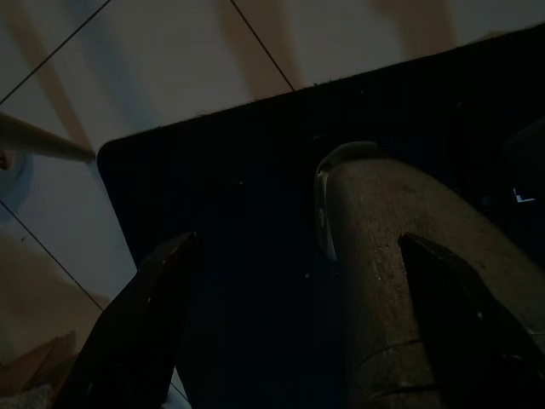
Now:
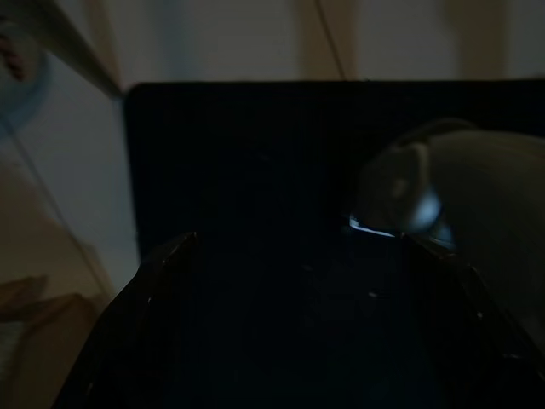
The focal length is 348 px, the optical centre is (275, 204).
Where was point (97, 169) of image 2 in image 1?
[91, 228]
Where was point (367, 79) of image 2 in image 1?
[316, 84]
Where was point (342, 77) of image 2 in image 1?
[291, 87]
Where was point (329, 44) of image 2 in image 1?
[272, 60]
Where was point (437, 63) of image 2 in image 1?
[381, 50]
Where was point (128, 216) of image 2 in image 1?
[129, 264]
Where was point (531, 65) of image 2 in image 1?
[478, 27]
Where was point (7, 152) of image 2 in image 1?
[12, 231]
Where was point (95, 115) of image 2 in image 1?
[77, 180]
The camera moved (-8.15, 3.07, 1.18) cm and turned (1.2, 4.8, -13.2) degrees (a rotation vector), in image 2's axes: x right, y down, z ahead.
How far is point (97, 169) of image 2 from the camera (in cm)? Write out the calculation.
In image 1: (91, 228)
Lens distortion: small
Without the rotation = (91, 228) rotated by (-1.2, -4.8, 13.2) degrees = (50, 188)
Shift in x = 50 - 97 = -47 px
Pixels from centre = 50 - 275 = -225 px
Depth = (focal length * move right - pixels from centre * move ahead) / shift = (348 * (-8.15) - (-225) * 1.18) / (-47) = (-2836.2 - (-265.5)) / (-47) = -2570.7 / (-47) = 54.7 cm
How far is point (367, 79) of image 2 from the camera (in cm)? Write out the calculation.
In image 1: (316, 84)
Lens distortion: small
Without the rotation = (316, 84) rotated by (-1.2, -4.8, 13.2) degrees = (312, 102)
Shift in x = 312 - 367 = -55 px
Pixels from centre = 312 - 275 = 37 px
Depth = (focal length * move right - pixels from centre * move ahead) / shift = (348 * (-8.15) - 37 * 1.18) / (-55) = (-2836.2 - 43.66) / (-55) = -2879.86 / (-55) = 52.4 cm
